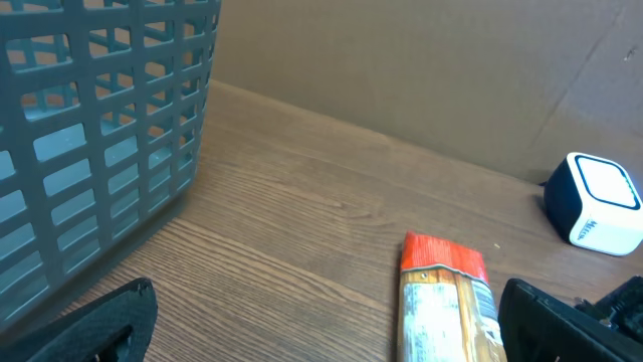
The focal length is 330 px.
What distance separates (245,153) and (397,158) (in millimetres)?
249

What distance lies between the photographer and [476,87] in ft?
1.741

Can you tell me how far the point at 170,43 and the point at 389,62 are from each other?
418mm

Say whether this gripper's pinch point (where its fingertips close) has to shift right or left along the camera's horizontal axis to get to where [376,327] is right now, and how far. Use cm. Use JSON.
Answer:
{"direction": "right", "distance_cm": 4.7}

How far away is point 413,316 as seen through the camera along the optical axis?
271 mm

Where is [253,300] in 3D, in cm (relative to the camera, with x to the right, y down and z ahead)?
(-5.8, 10.0, 27.6)

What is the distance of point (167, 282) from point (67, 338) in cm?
22.7

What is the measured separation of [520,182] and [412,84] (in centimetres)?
25.4

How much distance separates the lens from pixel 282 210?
378mm

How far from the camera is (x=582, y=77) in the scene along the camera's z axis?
480 millimetres

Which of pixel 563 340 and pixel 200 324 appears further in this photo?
pixel 200 324

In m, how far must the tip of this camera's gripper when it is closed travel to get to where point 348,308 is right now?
0.210

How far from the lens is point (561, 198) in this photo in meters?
0.457

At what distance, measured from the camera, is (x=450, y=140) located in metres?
0.584

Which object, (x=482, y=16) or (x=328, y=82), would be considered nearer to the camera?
(x=482, y=16)

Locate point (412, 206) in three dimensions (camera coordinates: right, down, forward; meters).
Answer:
(0.120, 0.033, 0.438)

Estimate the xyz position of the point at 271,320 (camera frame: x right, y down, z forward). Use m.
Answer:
(-0.041, 0.112, 0.264)

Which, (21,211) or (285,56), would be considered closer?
(21,211)

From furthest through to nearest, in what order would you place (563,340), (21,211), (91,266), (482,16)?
(482,16)
(91,266)
(21,211)
(563,340)

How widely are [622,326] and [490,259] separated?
0.196 m

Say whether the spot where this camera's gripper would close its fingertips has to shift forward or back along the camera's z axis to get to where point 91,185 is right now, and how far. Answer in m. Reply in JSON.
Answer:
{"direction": "forward", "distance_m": 0.101}

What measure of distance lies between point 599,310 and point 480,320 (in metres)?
0.082

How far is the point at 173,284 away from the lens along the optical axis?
272mm

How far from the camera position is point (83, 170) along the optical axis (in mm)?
198

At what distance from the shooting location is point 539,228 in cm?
45.5

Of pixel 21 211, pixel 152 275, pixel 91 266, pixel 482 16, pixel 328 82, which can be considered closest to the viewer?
pixel 21 211

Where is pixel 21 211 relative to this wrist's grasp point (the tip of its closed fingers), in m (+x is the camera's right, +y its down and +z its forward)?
(-0.149, -0.019, 0.066)
